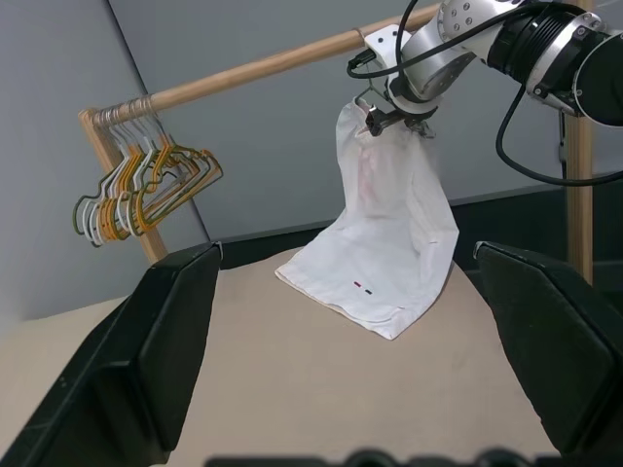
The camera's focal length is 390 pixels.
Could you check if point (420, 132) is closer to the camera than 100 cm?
yes
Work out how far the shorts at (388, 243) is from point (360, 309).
15.3 cm
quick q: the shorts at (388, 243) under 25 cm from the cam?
no
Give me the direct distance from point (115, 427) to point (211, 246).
4.7 cm
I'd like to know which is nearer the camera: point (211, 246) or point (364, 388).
point (211, 246)
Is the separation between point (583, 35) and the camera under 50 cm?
yes
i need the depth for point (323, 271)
55.6 cm
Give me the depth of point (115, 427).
6.1 cm
